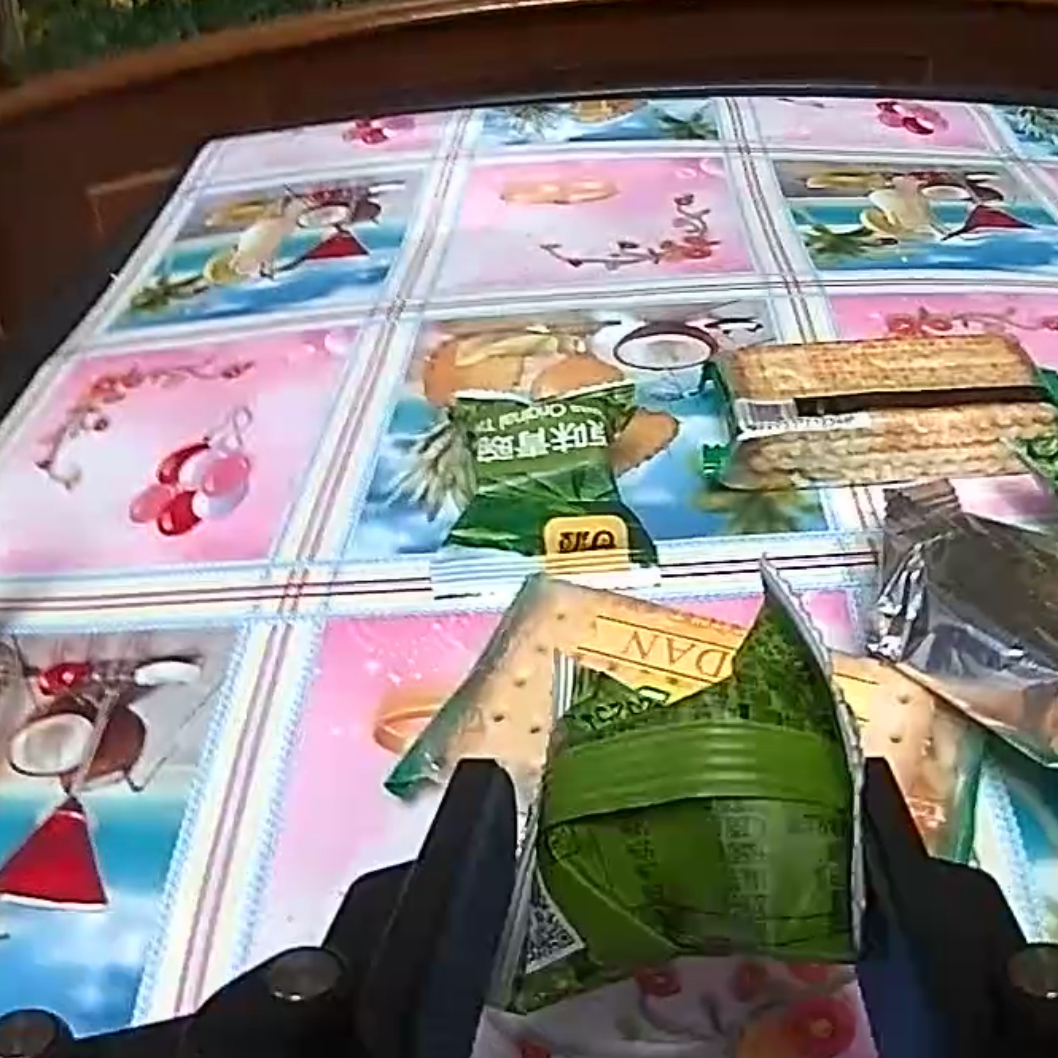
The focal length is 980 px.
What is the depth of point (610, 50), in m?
1.089
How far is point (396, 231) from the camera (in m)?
0.405
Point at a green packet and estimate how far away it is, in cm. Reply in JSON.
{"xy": [700, 820], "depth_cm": 9.8}
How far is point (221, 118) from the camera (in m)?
1.046
